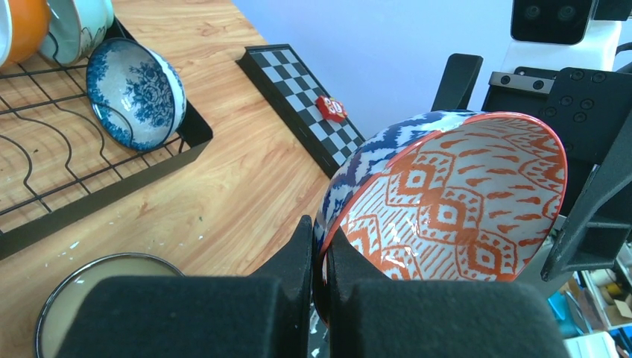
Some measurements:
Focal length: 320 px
1. Can you tell how far the point at <505, 79> is from the camera?
21.7cm or so.
2. Next, the distance between the point at <505, 79> and the point at <540, 185>.
Roughly 10.5cm in a straight line.
3. Which is the more distant of the point at <610, 256> and the point at <156, 224>?
I think the point at <156, 224>.
4. Tell me the distance from the camera to the point at <455, 168>.
Estimated at 15.7cm.
5. Estimate depth: the point at <364, 234>.
Somewhere near 15.5cm.
6. Give me the range from the camera to the point at <540, 185>.
The camera is 14.4cm from the point at <540, 185>.
